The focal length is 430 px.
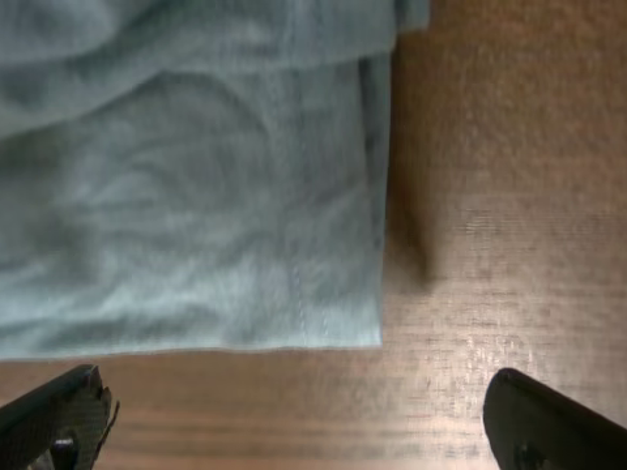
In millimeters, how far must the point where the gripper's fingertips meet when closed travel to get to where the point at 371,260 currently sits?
40

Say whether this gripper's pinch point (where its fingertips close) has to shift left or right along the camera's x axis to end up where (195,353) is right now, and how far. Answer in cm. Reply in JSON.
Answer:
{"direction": "left", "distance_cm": 3.1}

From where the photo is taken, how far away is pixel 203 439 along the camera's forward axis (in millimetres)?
135

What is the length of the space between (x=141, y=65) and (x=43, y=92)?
1.03 inches

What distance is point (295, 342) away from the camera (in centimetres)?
12.3

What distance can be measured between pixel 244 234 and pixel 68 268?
0.170 ft

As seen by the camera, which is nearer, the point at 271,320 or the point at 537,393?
the point at 537,393

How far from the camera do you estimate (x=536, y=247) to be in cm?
11.3

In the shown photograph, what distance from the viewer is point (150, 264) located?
11.6 centimetres

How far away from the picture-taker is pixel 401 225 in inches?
4.40

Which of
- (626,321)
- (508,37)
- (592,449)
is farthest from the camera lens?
(626,321)

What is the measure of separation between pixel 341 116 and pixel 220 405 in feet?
0.307

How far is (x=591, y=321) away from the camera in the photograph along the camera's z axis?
12.0 cm

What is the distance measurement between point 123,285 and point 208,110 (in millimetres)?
55

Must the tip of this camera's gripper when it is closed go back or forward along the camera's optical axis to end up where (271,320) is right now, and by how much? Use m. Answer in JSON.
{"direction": "forward", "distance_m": 0.026}

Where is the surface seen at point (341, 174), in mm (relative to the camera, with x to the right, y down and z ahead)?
(7, -15, 107)

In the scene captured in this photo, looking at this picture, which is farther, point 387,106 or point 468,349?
point 468,349

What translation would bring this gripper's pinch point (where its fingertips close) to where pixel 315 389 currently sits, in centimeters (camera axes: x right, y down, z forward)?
(0.5, 1.2, 3.4)

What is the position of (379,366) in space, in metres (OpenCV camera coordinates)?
(0.019, 0.039, 0.126)

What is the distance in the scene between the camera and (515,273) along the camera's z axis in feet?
0.380

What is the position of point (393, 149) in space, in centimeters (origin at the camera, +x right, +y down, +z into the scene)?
(2.0, -2.1, 10.5)

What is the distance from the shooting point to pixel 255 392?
0.129 metres

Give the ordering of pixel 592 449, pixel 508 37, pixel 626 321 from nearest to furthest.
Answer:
pixel 592 449 < pixel 508 37 < pixel 626 321

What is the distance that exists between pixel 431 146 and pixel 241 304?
0.217ft

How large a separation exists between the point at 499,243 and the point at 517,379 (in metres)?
0.038

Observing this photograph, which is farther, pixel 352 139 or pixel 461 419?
pixel 461 419

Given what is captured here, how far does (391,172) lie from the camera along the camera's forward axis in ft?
0.352
